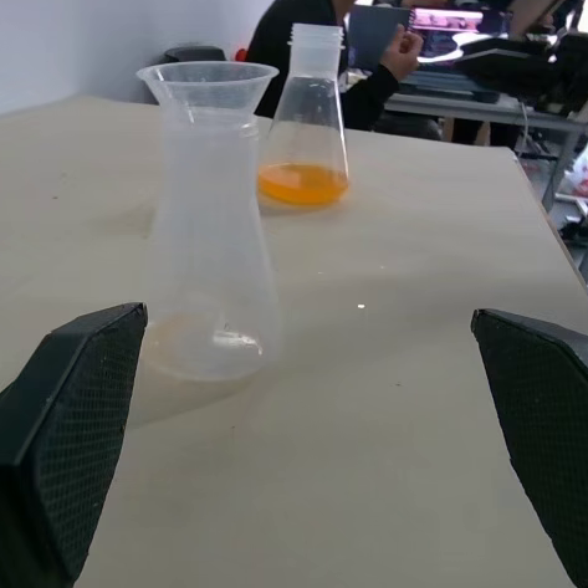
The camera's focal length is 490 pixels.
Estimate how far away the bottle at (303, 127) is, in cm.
39.4
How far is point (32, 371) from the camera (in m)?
0.067
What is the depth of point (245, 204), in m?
0.221
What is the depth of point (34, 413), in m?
0.060
